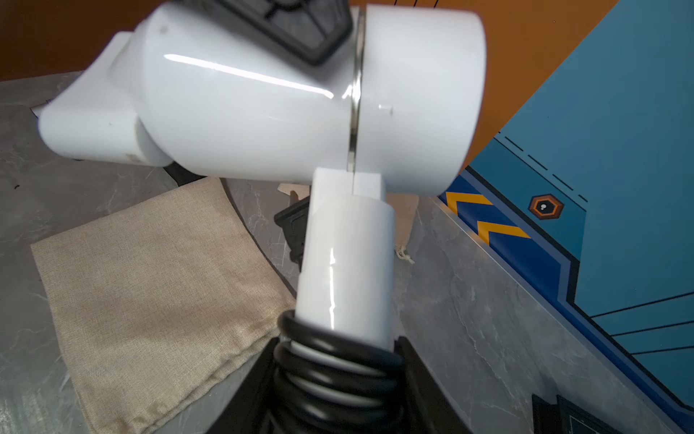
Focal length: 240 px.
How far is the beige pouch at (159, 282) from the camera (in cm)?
29.0
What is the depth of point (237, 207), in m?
0.378
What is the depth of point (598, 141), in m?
0.334
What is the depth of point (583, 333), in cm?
45.3
